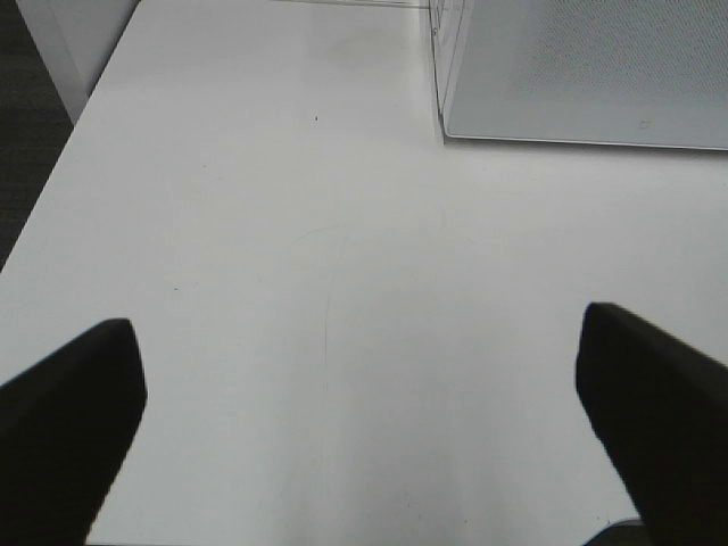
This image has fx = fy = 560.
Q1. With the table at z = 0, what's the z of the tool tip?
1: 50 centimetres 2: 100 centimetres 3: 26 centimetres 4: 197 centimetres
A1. 3

